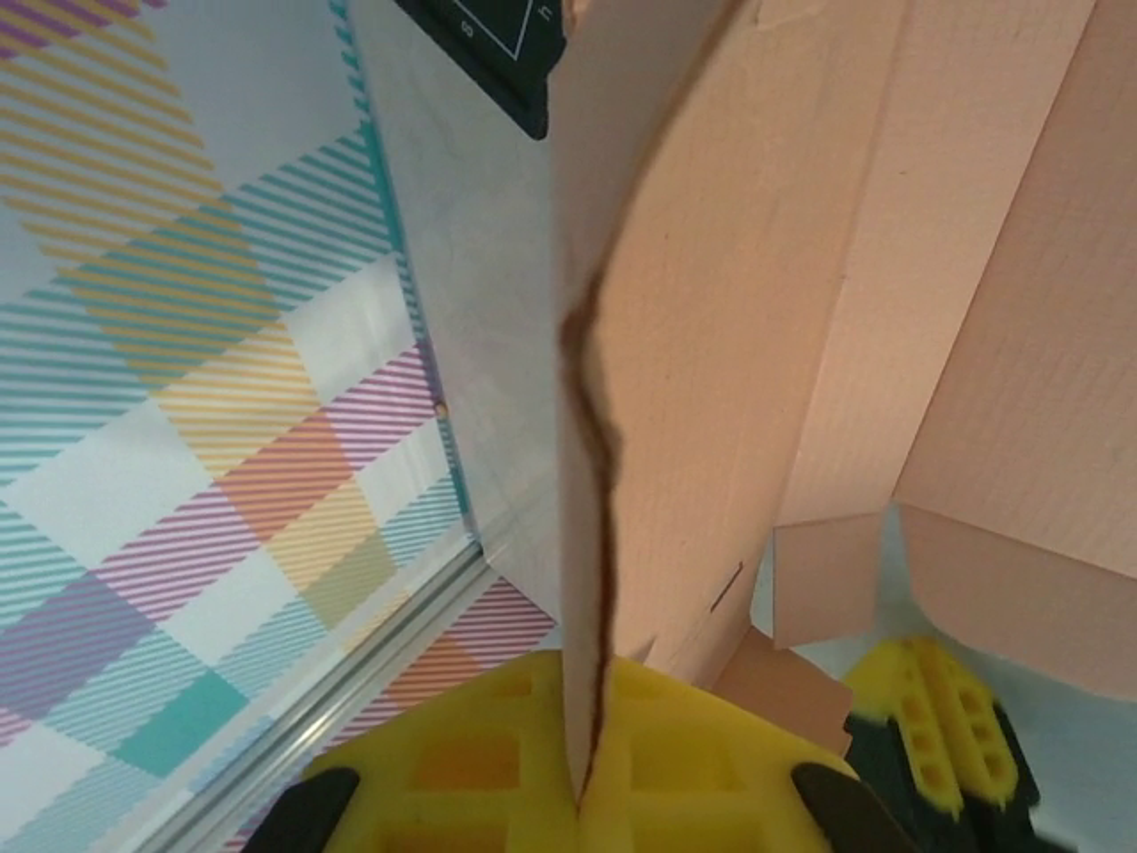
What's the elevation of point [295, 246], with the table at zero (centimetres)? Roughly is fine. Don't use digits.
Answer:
five centimetres
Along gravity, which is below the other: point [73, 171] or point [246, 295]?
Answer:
point [246, 295]
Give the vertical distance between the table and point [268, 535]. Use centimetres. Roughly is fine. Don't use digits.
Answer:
sixteen centimetres
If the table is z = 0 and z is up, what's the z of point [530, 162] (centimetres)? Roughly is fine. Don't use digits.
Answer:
zero centimetres
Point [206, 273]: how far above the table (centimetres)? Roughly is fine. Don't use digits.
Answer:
eleven centimetres
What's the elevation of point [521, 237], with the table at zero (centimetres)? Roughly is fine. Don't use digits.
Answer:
zero centimetres
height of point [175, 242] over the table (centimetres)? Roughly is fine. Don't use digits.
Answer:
eleven centimetres
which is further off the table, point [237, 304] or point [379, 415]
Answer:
point [237, 304]
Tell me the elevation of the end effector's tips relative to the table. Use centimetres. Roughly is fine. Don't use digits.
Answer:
seventeen centimetres
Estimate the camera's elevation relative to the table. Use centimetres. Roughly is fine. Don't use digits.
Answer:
nineteen centimetres
